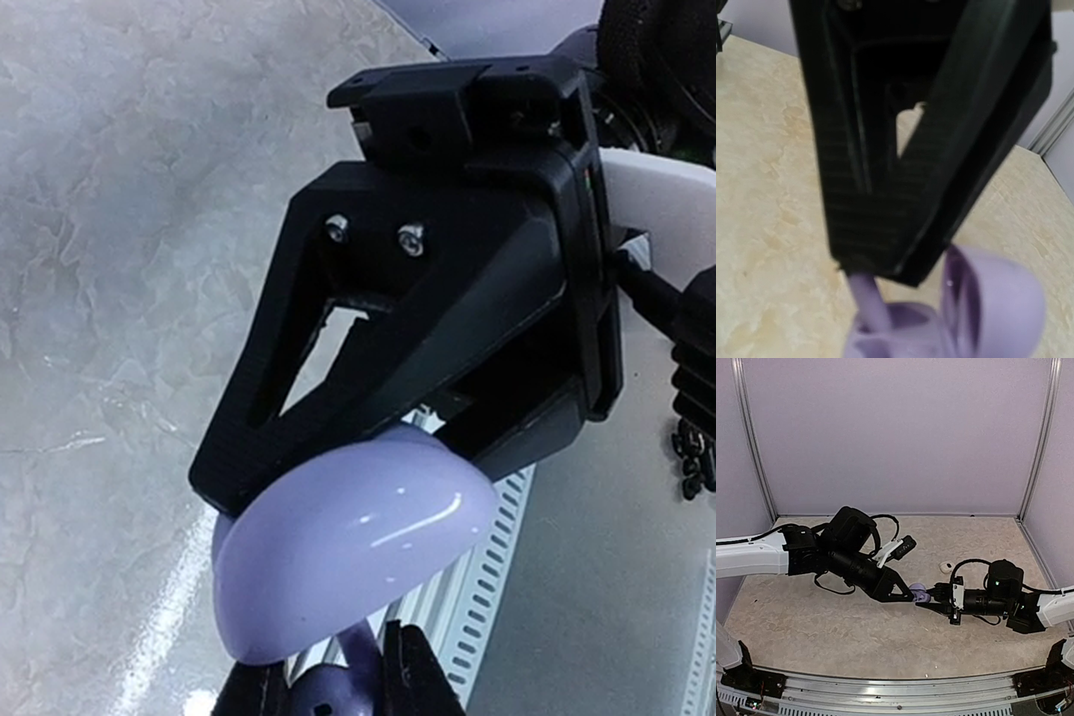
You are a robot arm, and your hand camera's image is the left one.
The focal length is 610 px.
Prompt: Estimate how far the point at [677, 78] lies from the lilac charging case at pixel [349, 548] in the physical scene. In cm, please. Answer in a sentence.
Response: In the real scene, the lilac charging case at pixel [349, 548] and the point at [677, 78] are separated by 15.6 cm, point to point.

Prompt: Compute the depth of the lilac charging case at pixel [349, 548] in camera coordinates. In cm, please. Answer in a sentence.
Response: The camera depth at the lilac charging case at pixel [349, 548] is 7.8 cm.

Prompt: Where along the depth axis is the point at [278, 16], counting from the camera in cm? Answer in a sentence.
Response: As far as I can tell, the point at [278, 16] is 41.3 cm from the camera.

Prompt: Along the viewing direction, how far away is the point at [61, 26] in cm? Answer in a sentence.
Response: Looking through the camera, the point at [61, 26] is about 30.2 cm away.

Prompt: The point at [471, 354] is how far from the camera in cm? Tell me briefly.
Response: The camera depth at the point at [471, 354] is 10.7 cm.

